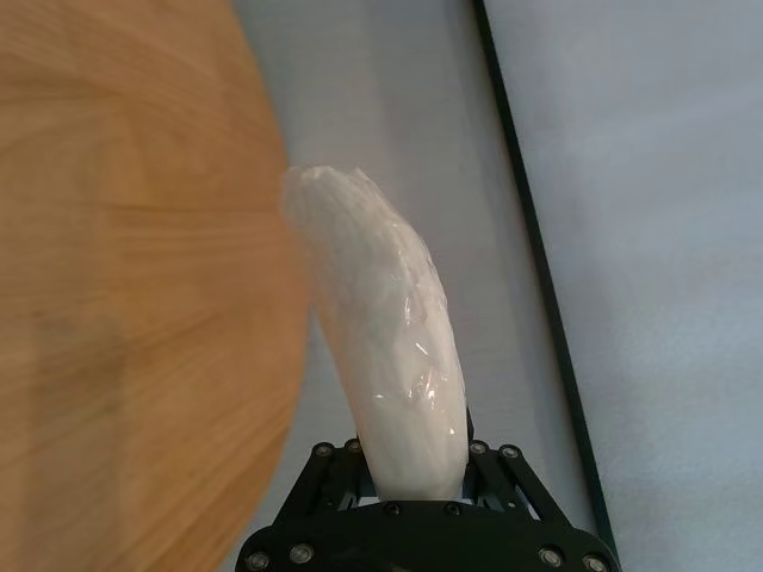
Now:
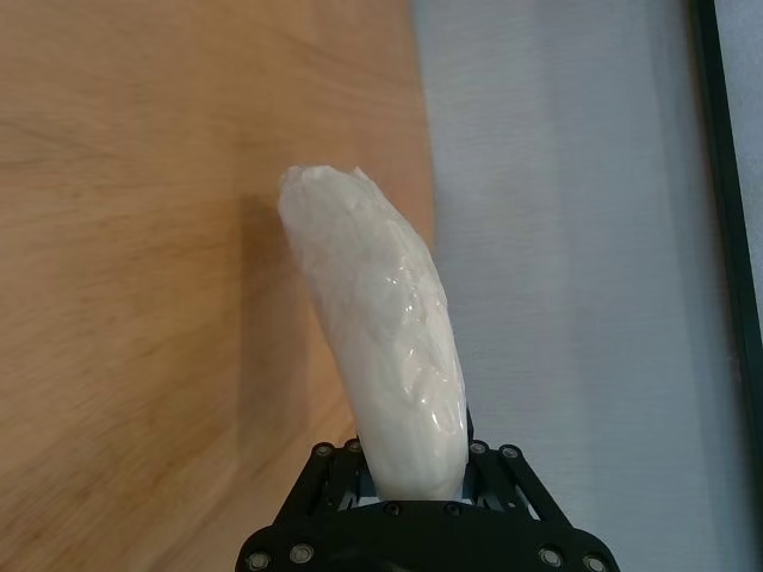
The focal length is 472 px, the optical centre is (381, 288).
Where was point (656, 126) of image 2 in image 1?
[491, 238]
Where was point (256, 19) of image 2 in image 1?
[67, 200]
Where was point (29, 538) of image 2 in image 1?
out of view
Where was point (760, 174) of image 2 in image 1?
[571, 279]
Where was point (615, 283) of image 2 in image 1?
[471, 378]
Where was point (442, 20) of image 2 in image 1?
[312, 149]
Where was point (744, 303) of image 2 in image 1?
[571, 393]
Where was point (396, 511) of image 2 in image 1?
on the gripper
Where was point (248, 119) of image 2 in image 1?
[46, 290]
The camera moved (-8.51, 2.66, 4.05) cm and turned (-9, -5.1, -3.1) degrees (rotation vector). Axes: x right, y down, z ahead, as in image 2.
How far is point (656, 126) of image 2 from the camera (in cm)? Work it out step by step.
Same point in image 1: (491, 238)
Lens distortion: small
Without the rotation = (491, 238) rotated by (9, 5.1, 3.1) degrees = (545, 166)
Disparity in x = 545 − 656 = -111 px
Pixels from centre = 545 − 381 = 164 px
Depth = (focal length × move right − pixels from centre × move ahead) / disparity = (472 × (-8.51) − 164 × 4.05) / (-111) = (-4016.72 − 664.2) / (-111) = -4680.92 / (-111) = 42.2 cm
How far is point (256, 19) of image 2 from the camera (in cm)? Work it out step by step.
Same point in image 1: (67, 200)
Lens distortion: small
Without the rotation = (67, 200) rotated by (9, 5.1, 3.1) degrees = (119, 111)
Disparity in x = 119 − 256 = -137 px
Pixels from centre = 119 − 381 = -262 px
Depth = (focal length × move right − pixels from centre × move ahead) / disparity = (472 × (-8.51) − (-262) × 4.05) / (-137) = (-4016.72 − (-1061.1)) / (-137) = -2955.62 / (-137) = 21.6 cm
